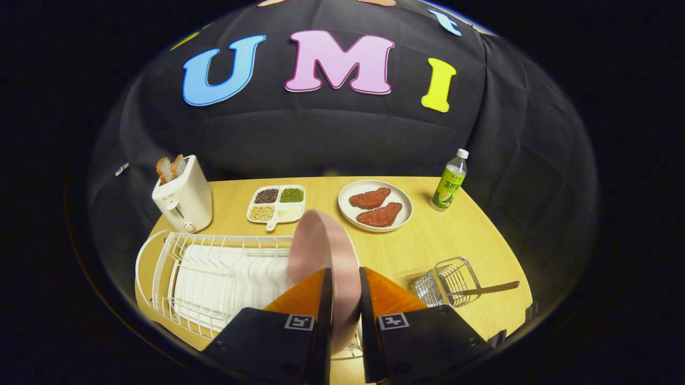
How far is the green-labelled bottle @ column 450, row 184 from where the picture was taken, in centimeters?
The green-labelled bottle @ column 450, row 184 appears at a camera distance of 40.4 centimeters.

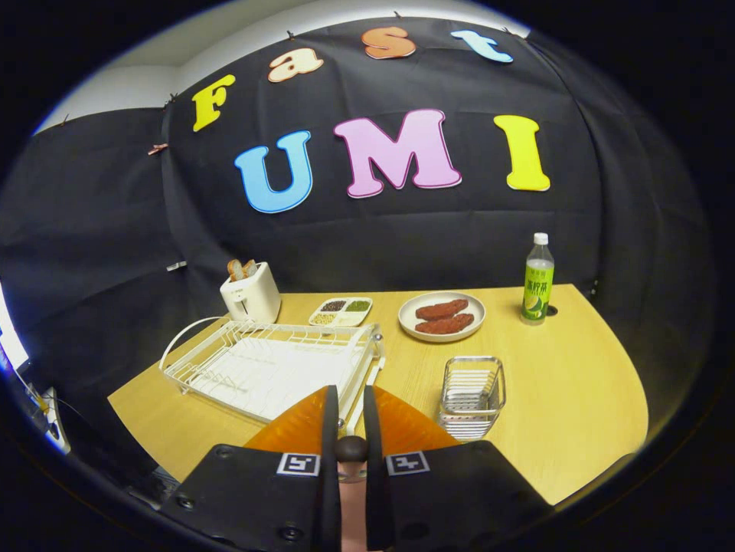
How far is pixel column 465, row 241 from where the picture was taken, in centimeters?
Pixel column 465, row 241 appears at a camera distance of 69.2 centimeters.

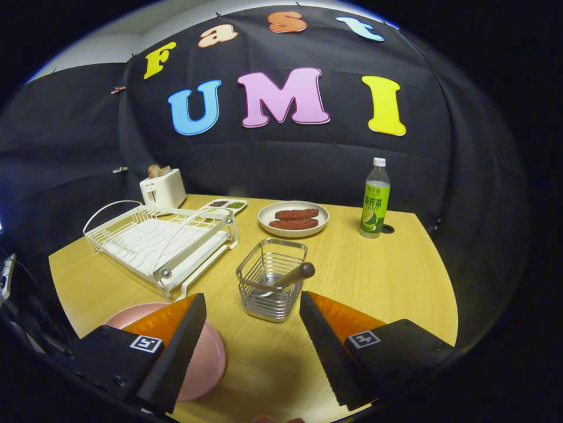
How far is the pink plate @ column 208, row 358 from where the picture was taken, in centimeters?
The pink plate @ column 208, row 358 appears at a camera distance of 15.8 centimeters.

